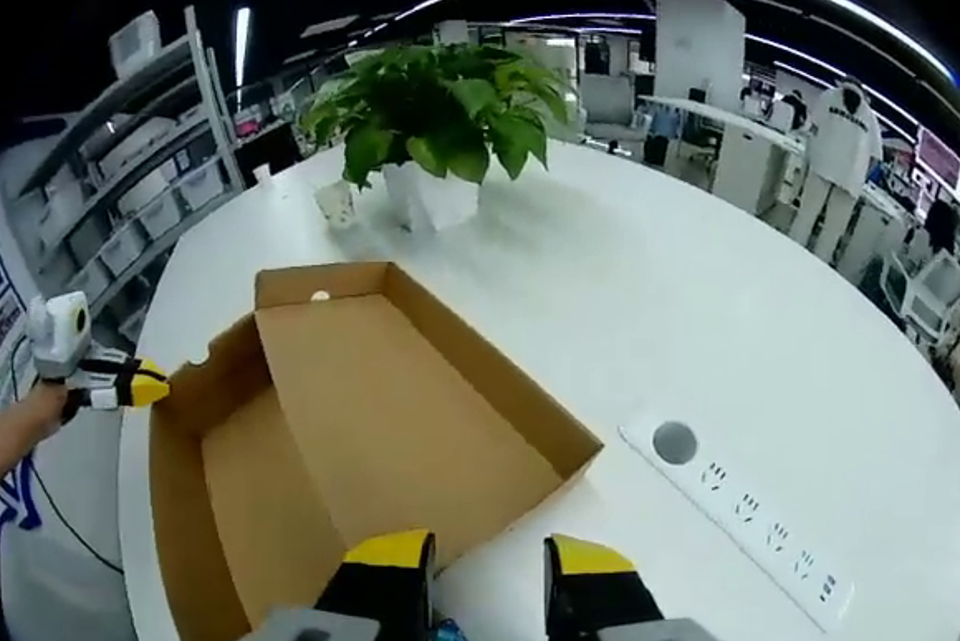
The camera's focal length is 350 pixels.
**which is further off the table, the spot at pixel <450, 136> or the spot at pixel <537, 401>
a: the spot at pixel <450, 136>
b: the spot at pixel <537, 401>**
a

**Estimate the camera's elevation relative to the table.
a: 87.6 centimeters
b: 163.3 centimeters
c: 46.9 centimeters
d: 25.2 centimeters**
d

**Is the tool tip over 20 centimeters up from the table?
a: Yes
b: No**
b

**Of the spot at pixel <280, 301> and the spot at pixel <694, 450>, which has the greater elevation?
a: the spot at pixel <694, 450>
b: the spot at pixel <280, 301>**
b

